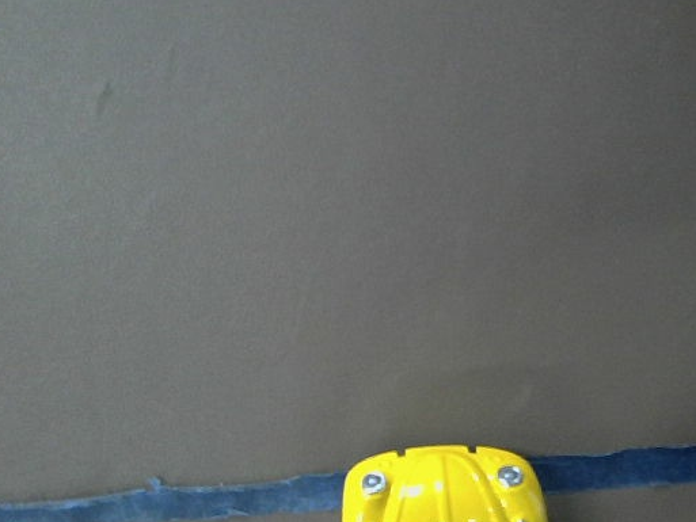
the depth at the spot at (92, 232)? [centimetres]
16.9

What's the camera depth reading for the spot at (668, 384)? [centimetres]
15.7

How far is the spot at (91, 225) away from the spot at (645, 4)? [centimetres]
15.4

distance from camera to the spot at (91, 225)? [centimetres]
16.9

Compute the norm of the vector from the spot at (499, 361) to the spot at (657, 452). [centimetres]
4.6

How far is the spot at (645, 4) from me, looking through this camera? [centimetres]
15.9

